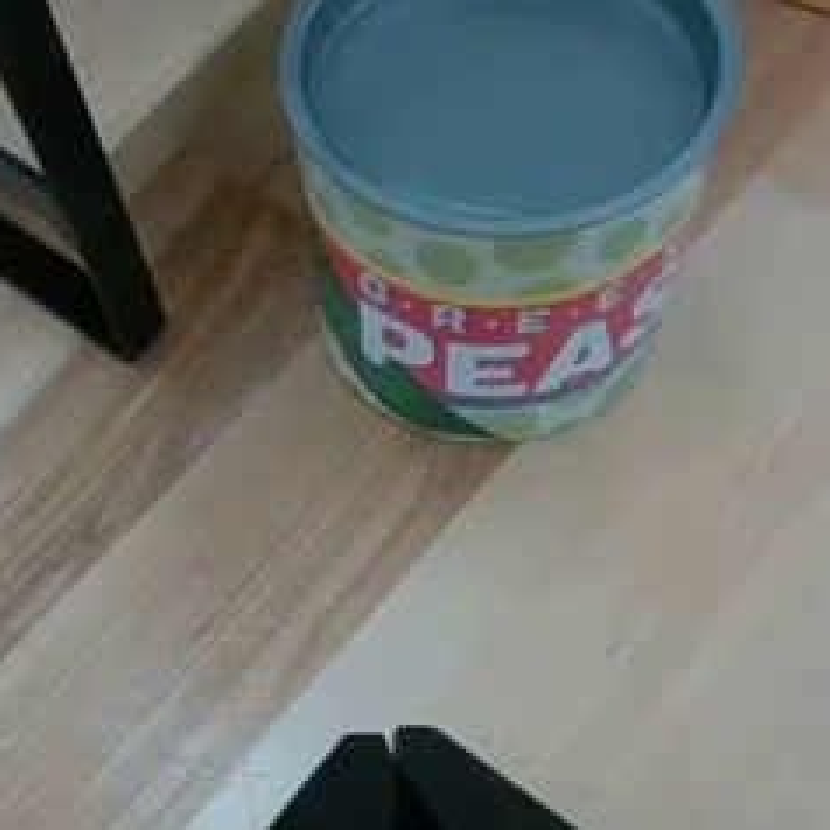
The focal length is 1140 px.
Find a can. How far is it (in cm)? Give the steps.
Position in the image: (506, 68)
Edges: (306, 190), (702, 190)
Size in the image = 702 - 306 = 396 px
Physical size: about 5.5 cm
Distance from the camera = focal length * physical size / size in the image = 1140 * 5.5 / 396 = 15.8 cm
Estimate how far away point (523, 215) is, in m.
0.15
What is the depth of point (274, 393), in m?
0.21
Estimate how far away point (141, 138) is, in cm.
18.2
